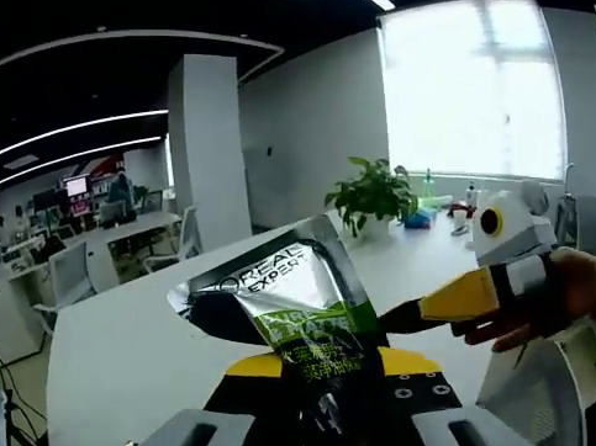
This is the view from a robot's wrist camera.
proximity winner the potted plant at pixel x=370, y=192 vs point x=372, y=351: point x=372, y=351
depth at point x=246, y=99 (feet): 12.8
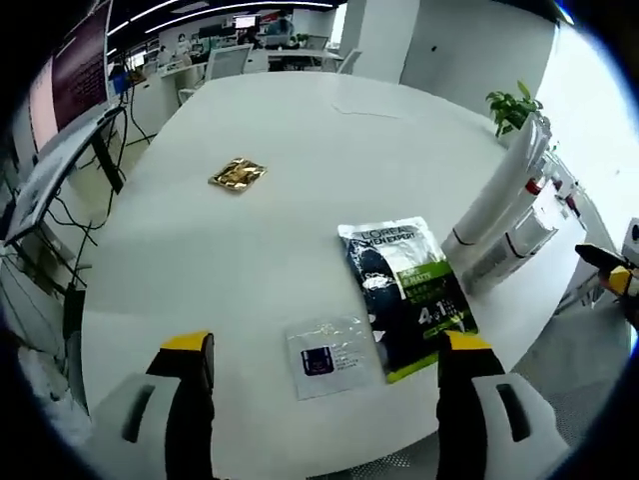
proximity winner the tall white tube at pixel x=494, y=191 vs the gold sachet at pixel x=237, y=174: tall white tube
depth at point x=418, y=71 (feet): 7.7
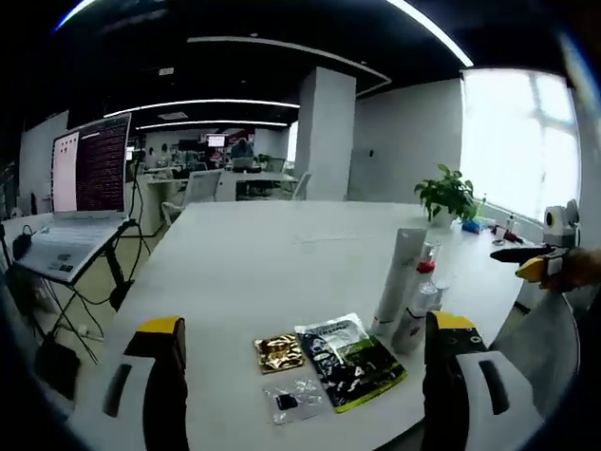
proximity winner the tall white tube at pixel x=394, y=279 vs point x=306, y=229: tall white tube at pixel x=394, y=279
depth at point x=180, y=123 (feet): 14.7
